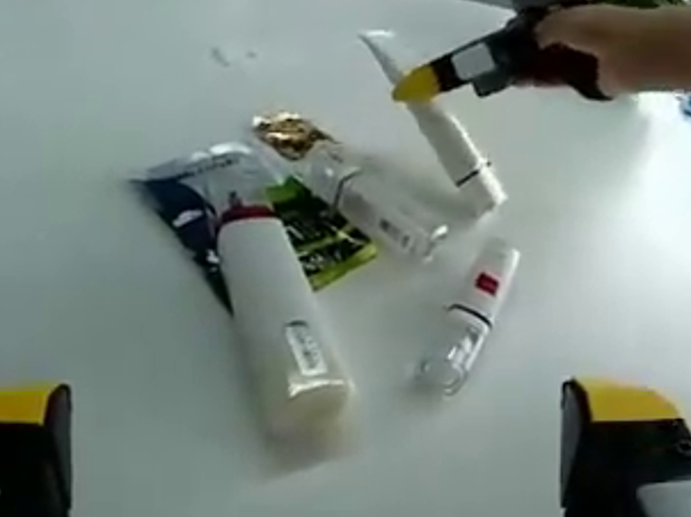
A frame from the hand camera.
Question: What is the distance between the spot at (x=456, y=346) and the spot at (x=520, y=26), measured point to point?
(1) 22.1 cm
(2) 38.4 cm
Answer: (1) 22.1 cm

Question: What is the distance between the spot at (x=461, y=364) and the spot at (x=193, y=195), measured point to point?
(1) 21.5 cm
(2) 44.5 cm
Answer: (1) 21.5 cm

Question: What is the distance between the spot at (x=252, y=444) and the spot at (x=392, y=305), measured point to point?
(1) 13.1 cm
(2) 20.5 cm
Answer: (1) 13.1 cm

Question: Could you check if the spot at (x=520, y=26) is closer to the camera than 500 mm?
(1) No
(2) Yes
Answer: (2) Yes

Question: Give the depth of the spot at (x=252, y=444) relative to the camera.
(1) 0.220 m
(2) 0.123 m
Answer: (1) 0.220 m

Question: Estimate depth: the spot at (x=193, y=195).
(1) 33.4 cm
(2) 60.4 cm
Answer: (1) 33.4 cm

